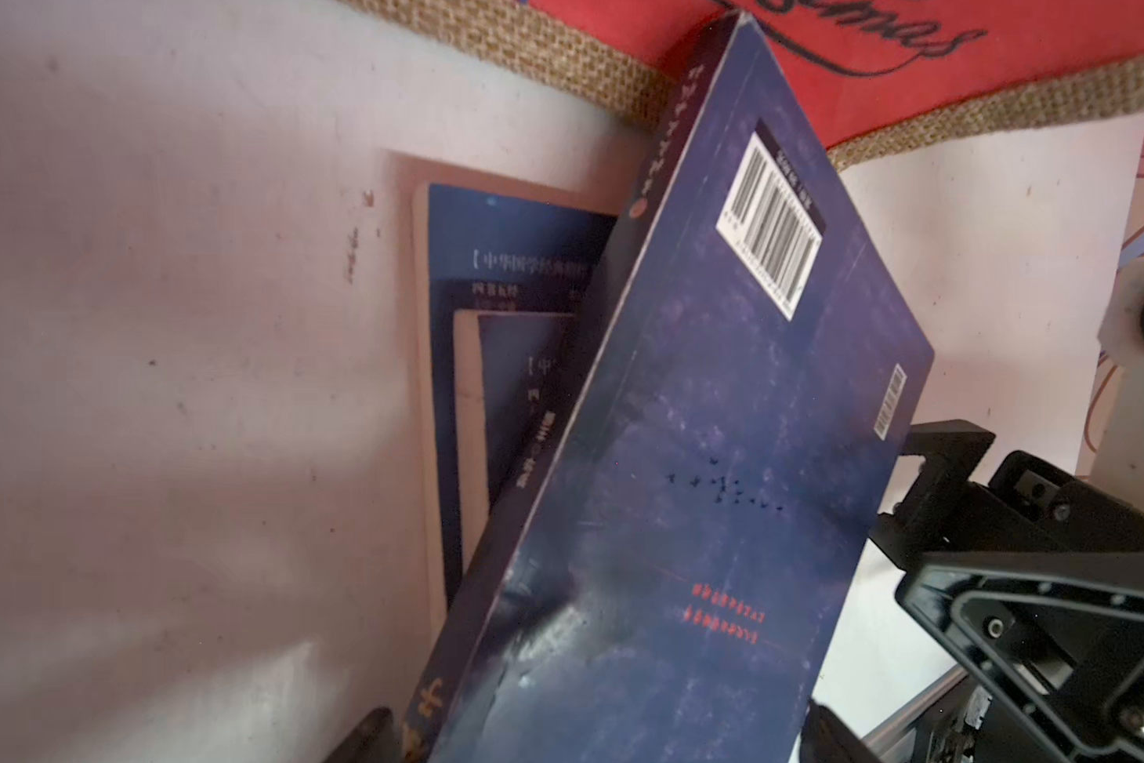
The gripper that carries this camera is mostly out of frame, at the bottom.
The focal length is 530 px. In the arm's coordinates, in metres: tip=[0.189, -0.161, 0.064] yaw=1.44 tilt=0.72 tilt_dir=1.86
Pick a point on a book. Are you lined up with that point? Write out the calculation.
Book: at (606, 710)
Spot straight below the gripper: (540, 686)
Gap right in the picture ≈ 0.017 m
Gap up in the picture ≈ -0.012 m
Picture right, in the arm's axes = (cos(yaw), sin(yaw)) = (cos(1.44), sin(1.44)) = (0.130, 0.991)
Picture up, in the arm's axes = (-sin(yaw), cos(yaw)) = (-0.991, 0.130)
Move = gap right × picture right + gap up × picture up = 0.017 × (0.130, 0.991) + (-0.012) × (-0.991, 0.130) = (0.014, 0.015) m
New position = tip + move = (0.189, -0.161) + (0.014, 0.015) = (0.203, -0.146) m
Length of the move = √(0.014² + 0.015²) = 0.021 m
Lined up (within 0.02 m)? 0.021 ≥ 0.02, so no
